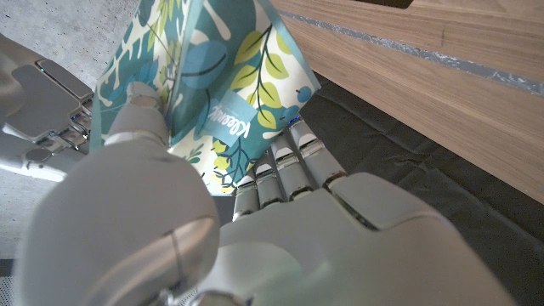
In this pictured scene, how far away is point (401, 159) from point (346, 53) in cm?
27.9

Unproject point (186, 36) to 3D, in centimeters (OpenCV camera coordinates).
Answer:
(-3.4, -4.7, 8.0)

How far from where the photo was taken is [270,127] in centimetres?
10.6

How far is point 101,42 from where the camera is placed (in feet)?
2.129

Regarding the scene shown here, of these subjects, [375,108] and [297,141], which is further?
[375,108]

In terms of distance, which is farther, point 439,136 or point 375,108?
point 375,108

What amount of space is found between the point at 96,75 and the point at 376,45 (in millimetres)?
894

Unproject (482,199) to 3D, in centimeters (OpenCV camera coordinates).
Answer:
(42.9, 7.7, 38.2)

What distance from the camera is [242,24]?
79 mm

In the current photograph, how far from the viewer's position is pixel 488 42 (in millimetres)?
203

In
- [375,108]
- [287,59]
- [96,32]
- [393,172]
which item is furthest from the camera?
[96,32]

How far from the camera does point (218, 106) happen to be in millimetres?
96

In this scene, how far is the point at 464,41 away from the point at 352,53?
232 mm

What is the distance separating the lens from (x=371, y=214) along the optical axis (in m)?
0.061

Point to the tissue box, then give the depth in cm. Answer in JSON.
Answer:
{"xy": [212, 85], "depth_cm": 9.0}

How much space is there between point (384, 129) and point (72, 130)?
0.621 meters

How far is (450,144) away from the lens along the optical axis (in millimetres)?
409

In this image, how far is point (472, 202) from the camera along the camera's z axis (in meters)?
0.388
